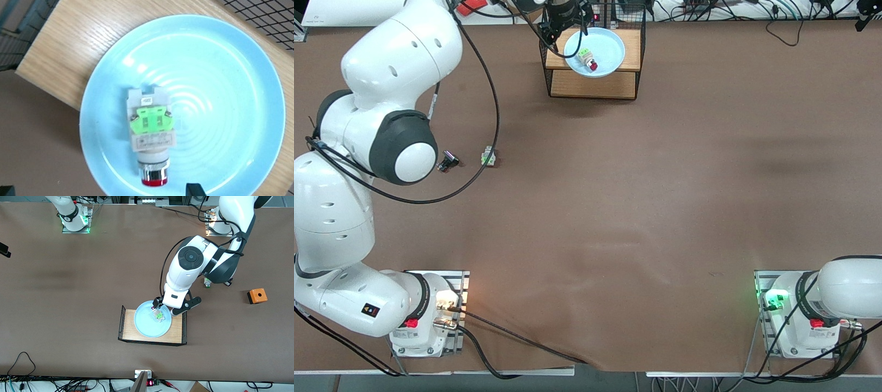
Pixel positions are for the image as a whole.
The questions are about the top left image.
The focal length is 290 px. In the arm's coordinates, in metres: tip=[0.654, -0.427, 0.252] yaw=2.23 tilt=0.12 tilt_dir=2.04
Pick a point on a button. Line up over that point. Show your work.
Button: at (152, 139)
Going straight down, the gripper lands at: (96, 142)
Error right in the picture ≈ 0.046 m
Error up in the picture ≈ 0.006 m
Picture right, in the arm's axes = (cos(yaw), sin(yaw)) = (cos(2.23), sin(2.23)) = (-0.612, 0.790)
Picture up, in the arm's axes = (-sin(yaw), cos(yaw)) = (-0.790, -0.612)
Move = error right × picture right + error up × picture up = 0.046 × (-0.612, 0.790) + 0.006 × (-0.790, -0.612) = (-0.033, 0.033) m
New position = tip + move = (0.654, -0.427) + (-0.033, 0.033) = (0.621, -0.394) m
Distance to move = √((-0.033)² + 0.033²) = 0.047 m
Already lined up (within 0.02 m)? 0.047 ≥ 0.02, so no
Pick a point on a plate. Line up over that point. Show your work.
Plate: at (230, 100)
Going straight down, the gripper lands at: (96, 142)
Error right in the picture ≈ 0.127 m
Error up in the picture ≈ 0.030 m
Picture right, in the arm's axes = (cos(yaw), sin(yaw)) = (cos(2.23), sin(2.23)) = (-0.612, 0.790)
Picture up, in the arm's axes = (-sin(yaw), cos(yaw)) = (-0.790, -0.612)
Move = error right × picture right + error up × picture up = 0.127 × (-0.612, 0.790) + 0.030 × (-0.790, -0.612) = (-0.101, 0.082) m
New position = tip + move = (0.654, -0.427) + (-0.101, 0.082) = (0.553, -0.345) m
Distance to move = √((-0.101)² + 0.082²) = 0.130 m
Already lined up (within 0.02 m)? 0.130 ≥ 0.02, so no
